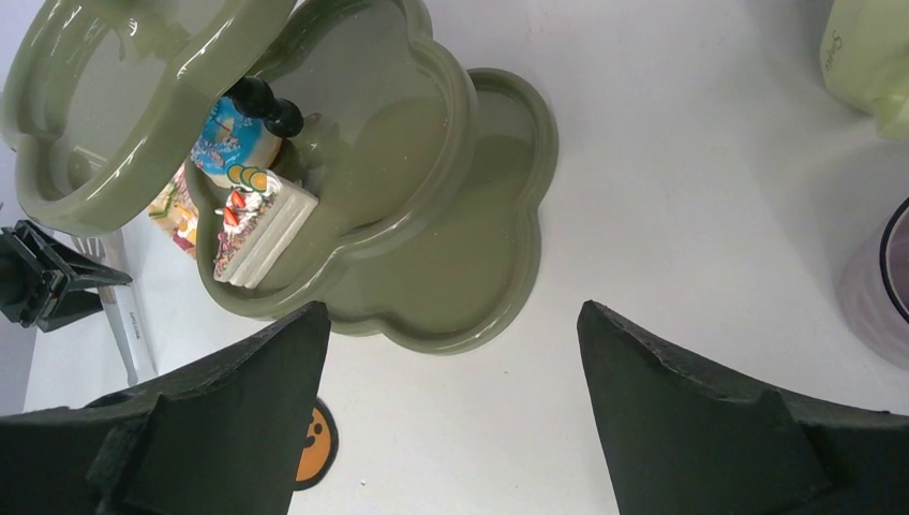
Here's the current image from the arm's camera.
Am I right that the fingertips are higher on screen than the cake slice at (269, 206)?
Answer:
No.
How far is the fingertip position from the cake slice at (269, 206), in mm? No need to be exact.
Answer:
167 mm.
